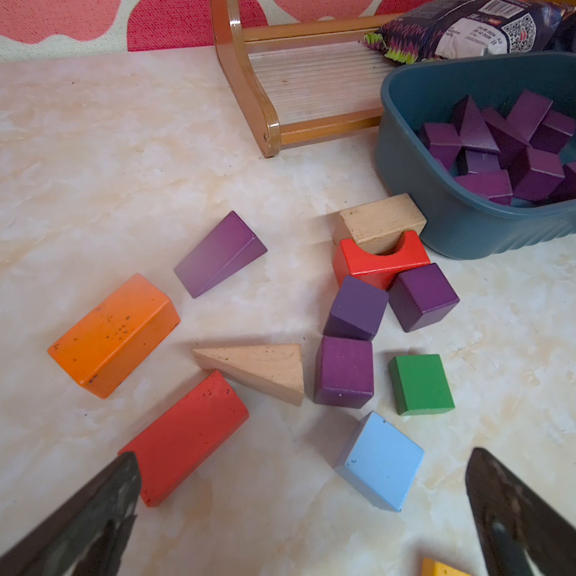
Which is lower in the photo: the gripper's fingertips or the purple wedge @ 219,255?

the gripper's fingertips

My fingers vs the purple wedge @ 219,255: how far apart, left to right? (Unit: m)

left 0.055

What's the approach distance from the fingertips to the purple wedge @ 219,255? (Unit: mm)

144

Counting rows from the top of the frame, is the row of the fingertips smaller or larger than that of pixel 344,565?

smaller

